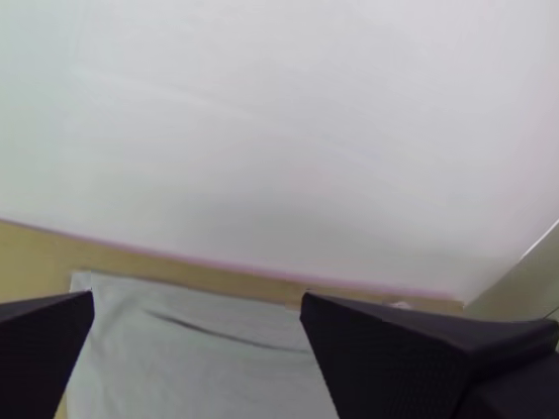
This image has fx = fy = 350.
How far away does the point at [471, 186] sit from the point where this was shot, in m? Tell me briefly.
Measured from the camera, the point at [471, 186] is 0.56 meters away.

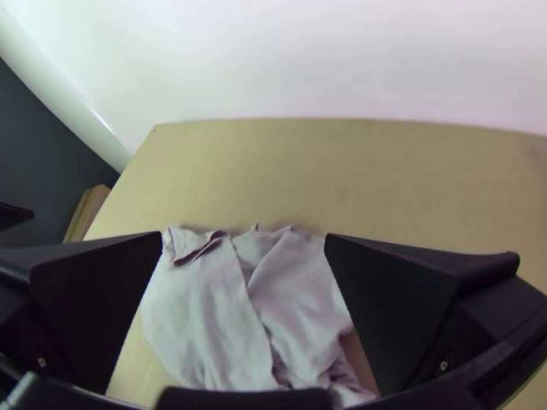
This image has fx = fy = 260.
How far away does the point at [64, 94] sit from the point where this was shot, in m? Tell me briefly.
Measured from the camera, the point at [64, 94] is 0.78 meters away.

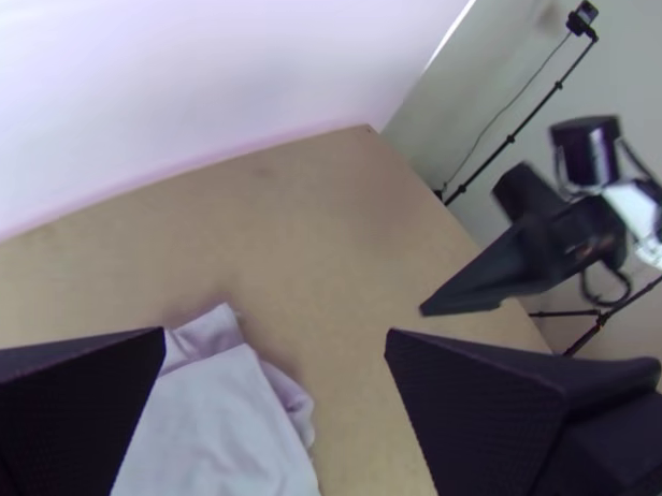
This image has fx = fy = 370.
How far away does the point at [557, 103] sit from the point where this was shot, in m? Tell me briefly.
Measured from the camera, the point at [557, 103] is 1.15 meters away.

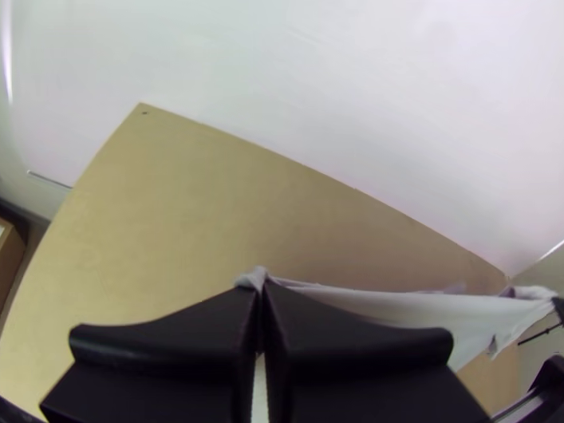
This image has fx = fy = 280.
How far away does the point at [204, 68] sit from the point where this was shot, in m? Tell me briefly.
Measured from the camera, the point at [204, 68] is 0.38 meters away.

